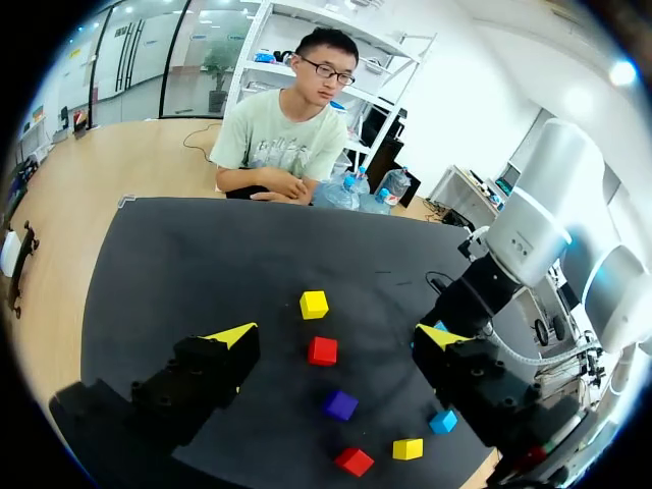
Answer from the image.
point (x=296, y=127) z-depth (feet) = 2.0
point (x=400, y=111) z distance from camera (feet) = 5.5
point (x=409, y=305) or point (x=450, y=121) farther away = point (x=450, y=121)
